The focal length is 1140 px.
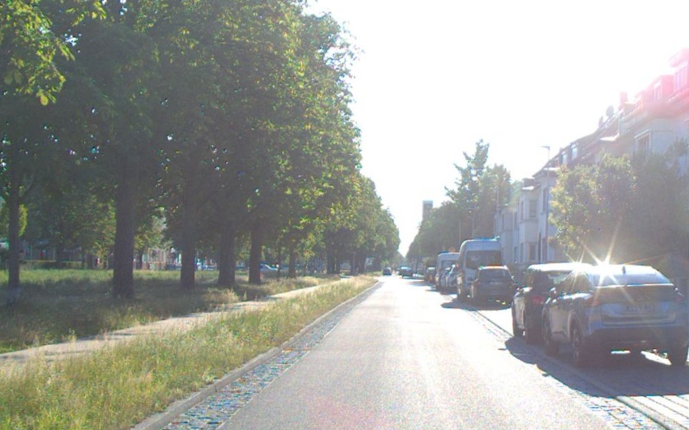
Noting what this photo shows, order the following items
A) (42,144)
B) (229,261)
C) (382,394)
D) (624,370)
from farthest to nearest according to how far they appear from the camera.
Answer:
(229,261), (42,144), (624,370), (382,394)

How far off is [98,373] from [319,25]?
110 feet

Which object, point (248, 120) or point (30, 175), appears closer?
point (30, 175)

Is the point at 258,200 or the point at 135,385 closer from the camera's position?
the point at 135,385

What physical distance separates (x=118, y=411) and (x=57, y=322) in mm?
11319

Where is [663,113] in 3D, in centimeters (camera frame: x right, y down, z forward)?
(1193, -362, 4233)

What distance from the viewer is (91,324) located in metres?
23.6

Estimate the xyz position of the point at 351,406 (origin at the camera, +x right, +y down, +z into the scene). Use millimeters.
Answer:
(70, 1993, 12433)

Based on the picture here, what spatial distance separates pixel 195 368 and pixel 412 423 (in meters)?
4.56

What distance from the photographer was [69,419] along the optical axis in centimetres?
874

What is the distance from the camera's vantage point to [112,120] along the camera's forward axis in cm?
2431

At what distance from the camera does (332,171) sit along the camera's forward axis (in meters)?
54.7

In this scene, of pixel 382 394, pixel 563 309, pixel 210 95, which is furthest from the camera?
pixel 210 95

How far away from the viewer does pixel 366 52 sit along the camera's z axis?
44917 mm

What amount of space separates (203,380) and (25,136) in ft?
34.8

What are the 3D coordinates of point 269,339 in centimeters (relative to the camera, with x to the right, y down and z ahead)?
(-147, 234, 2248)

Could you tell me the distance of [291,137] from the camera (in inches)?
1587

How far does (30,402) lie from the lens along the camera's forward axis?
402 inches

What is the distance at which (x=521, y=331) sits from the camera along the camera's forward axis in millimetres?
26191

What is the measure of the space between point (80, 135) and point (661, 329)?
14.5m

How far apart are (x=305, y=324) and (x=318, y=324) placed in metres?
2.29

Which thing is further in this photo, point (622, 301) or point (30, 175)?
point (30, 175)

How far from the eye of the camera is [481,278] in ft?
144
